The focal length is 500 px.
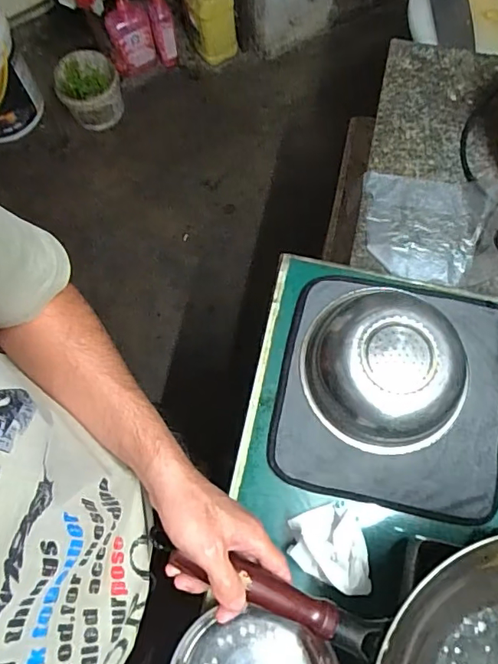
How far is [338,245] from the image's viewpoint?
39.92 inches

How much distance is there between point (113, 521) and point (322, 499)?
1.034ft

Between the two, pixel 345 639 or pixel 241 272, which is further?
pixel 241 272

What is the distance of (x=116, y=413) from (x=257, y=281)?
122.8 cm

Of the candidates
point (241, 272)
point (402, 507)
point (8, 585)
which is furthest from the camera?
point (241, 272)

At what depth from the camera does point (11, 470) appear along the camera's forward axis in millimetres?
269

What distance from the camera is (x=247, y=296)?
5.210 ft

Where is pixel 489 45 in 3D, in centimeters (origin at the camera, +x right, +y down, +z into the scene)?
(45.9, -54.7, 96.3)

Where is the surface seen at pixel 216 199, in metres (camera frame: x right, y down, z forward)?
(-0.111, -0.455, 1.734)

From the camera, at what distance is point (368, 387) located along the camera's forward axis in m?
0.600

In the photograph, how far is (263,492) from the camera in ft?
2.074

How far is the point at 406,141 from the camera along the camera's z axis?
2.641 ft

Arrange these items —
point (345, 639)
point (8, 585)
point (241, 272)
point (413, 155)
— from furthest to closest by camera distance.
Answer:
point (241, 272)
point (413, 155)
point (345, 639)
point (8, 585)

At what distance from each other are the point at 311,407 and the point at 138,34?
1602mm

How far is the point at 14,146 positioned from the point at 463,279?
167.0 cm

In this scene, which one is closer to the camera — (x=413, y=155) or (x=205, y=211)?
(x=413, y=155)

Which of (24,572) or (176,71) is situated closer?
(24,572)

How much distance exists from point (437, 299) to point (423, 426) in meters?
0.185

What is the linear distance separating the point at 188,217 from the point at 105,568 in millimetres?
1457

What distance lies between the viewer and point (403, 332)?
604mm

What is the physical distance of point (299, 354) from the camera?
679 millimetres

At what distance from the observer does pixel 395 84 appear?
84.3 cm

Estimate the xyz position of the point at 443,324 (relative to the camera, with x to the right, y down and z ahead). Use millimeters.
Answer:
(241, -9, 622)
